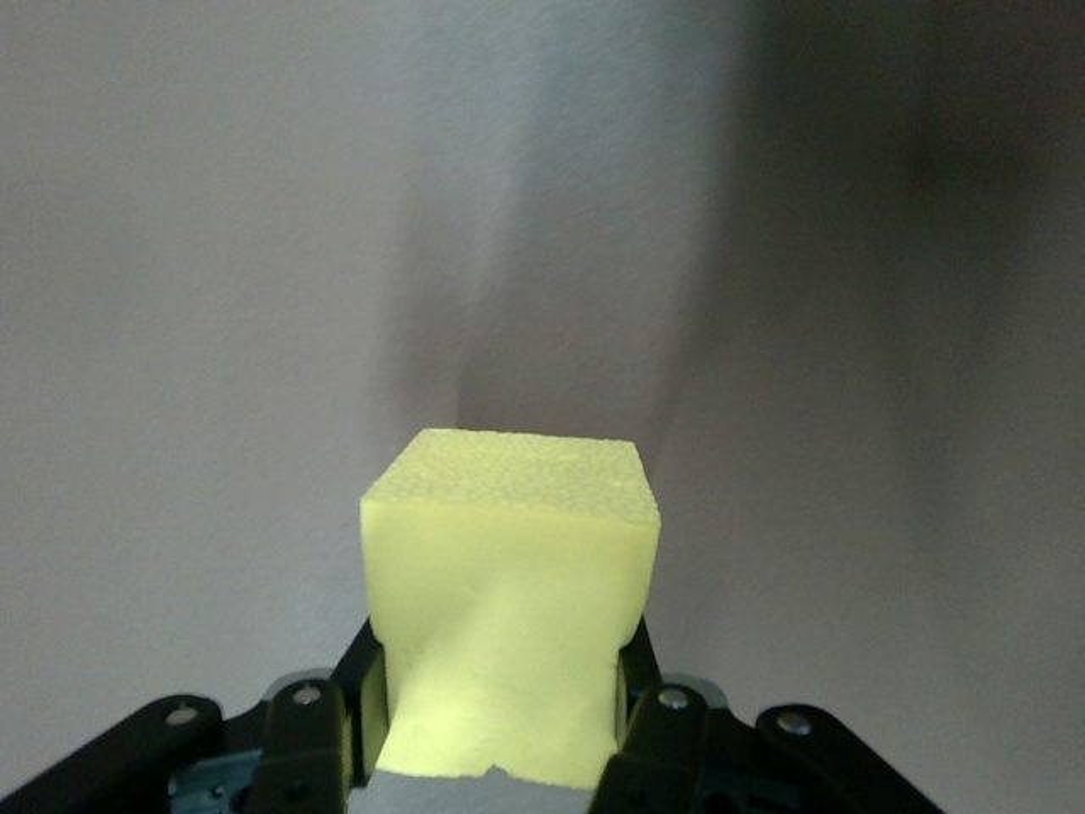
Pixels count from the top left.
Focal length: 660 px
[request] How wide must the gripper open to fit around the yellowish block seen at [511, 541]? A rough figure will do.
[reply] 2 in
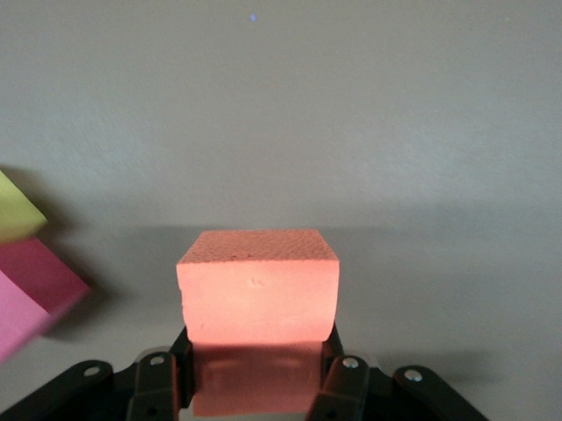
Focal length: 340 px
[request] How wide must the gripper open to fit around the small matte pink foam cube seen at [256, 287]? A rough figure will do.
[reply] 2 in
